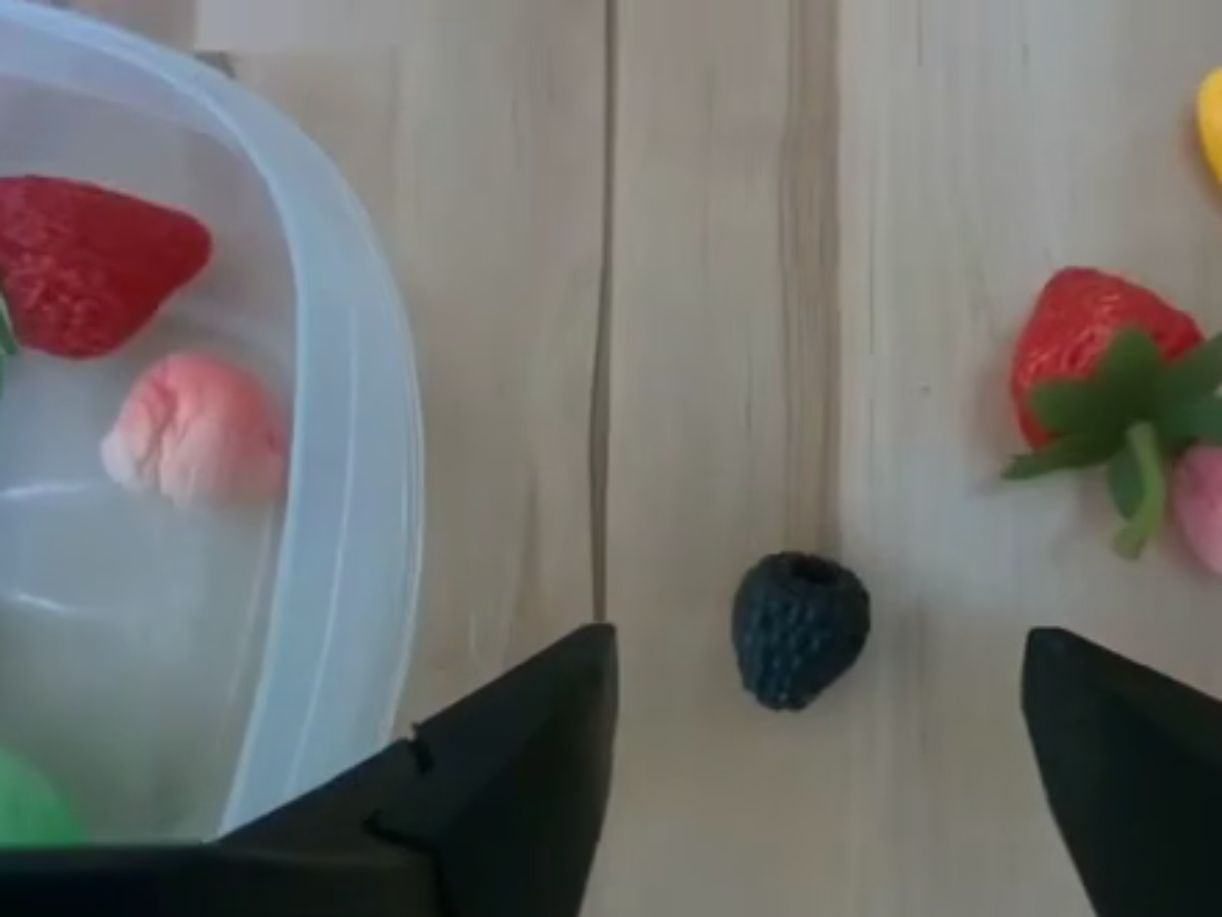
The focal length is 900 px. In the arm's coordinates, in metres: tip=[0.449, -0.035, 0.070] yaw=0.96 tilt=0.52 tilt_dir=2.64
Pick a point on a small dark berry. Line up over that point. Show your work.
Small dark berry: at (799, 630)
Where the gripper would land: (819, 663)
Error right in the picture ≈ -0.003 m
Error up in the picture ≈ 0.005 m
Picture right, in the arm's axes = (cos(yaw), sin(yaw)) = (cos(0.96), sin(0.96)) = (0.574, 0.819)
Picture up, in the arm's axes = (-sin(yaw), cos(yaw)) = (-0.819, 0.574)
Move = error right × picture right + error up × picture up = -0.003 × (0.574, 0.819) + 0.005 × (-0.819, 0.574) = (-0.006, 0.000) m
Goal = tip + move = (0.449, -0.035) + (-0.006, 0.000) = (0.443, -0.035) m
Distance to move = √((-0.006)² + 0.000²) = 0.006 m
Already lined up (within 0.02 m)? 0.006 < 0.02, so yes
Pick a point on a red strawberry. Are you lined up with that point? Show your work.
Red strawberry: at (81, 256)
Where the gripper would land: (819, 663)
Error right in the picture ≈ -0.122 m
Error up in the picture ≈ 0.067 m
Picture right, in the arm's axes = (cos(yaw), sin(yaw)) = (cos(0.96), sin(0.96)) = (0.574, 0.819)
Picture up, in the arm's axes = (-sin(yaw), cos(yaw)) = (-0.819, 0.574)
Move = error right × picture right + error up × picture up = -0.122 × (0.574, 0.819) + 0.067 × (-0.819, 0.574) = (-0.125, -0.061) m
Goal = tip + move = (0.449, -0.035) + (-0.125, -0.061) = (0.324, -0.096) m
Distance to move = √((-0.125)² + (-0.061)²) = 0.139 m
Lined up (within 0.02 m)? 0.139 ≥ 0.02, so no
